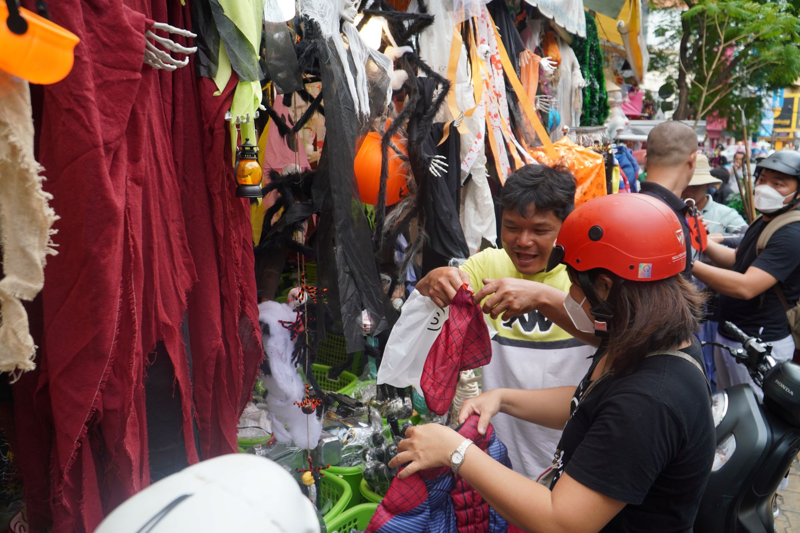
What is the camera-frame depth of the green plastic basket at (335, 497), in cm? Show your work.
Opposite edges: (330, 473), (326, 523)
True size across the line of sight ~ 26.1 cm
Size in the image = sqrt((330 - 326)**2 + (523 - 473)**2) = 50 px
Focal length ~ 530 px
Depth = focal length * true size / size in the image = 530 * 26.1 / 50 = 276.7 cm
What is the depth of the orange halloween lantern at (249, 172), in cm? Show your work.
Opposite edges: (248, 139), (249, 198)
True size across the line of sight ~ 17.6 cm
Size in the image = sqrt((249 - 248)**2 + (198 - 139)**2) = 59 px
Depth = focal length * true size / size in the image = 530 * 17.6 / 59 = 158.1 cm
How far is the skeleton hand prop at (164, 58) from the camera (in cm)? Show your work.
Opposite edges: (145, 48), (197, 48)
True size across the line of sight ~ 12.3 cm
Size in the image = 197 - 145 = 52 px
Depth = focal length * true size / size in the image = 530 * 12.3 / 52 = 125.4 cm
